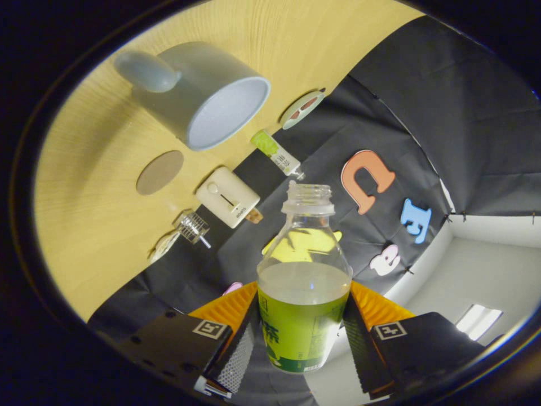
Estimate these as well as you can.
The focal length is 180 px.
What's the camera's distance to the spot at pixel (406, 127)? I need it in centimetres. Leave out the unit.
76.8
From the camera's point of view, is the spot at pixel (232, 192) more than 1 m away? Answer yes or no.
No.
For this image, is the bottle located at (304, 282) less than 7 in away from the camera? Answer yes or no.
Yes.
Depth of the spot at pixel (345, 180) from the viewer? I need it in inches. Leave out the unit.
32.8
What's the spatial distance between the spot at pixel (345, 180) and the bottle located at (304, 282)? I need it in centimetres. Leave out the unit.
83.9
